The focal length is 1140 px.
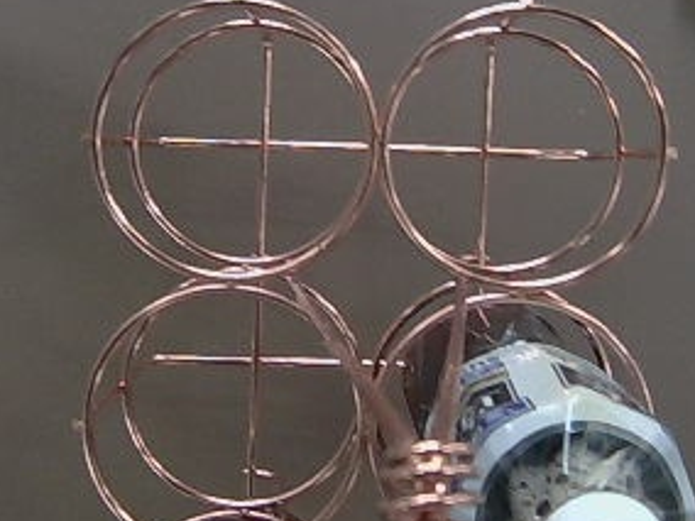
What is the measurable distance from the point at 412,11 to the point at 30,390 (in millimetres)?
250

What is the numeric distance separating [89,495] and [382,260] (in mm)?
169

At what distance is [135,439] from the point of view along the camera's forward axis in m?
0.513

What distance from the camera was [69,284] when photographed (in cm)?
51.9

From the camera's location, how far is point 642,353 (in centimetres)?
53.4

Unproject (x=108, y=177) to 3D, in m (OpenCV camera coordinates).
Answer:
(-0.110, -0.039, 0.524)

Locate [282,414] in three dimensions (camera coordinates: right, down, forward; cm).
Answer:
(-3.0, 7.0, 52.1)

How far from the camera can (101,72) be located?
0.527 meters

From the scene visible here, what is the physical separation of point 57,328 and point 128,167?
0.080m

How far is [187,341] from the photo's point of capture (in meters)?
0.521

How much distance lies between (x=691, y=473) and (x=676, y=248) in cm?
10.4

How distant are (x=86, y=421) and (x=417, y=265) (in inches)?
6.53

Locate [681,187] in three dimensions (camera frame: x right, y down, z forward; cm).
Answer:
(15.8, -3.5, 54.1)

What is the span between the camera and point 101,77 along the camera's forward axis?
20.76 inches

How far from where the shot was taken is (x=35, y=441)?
0.513m

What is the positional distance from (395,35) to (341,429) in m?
0.186

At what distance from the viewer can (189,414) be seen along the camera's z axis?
1.701 ft

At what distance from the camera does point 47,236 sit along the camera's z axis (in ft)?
1.706
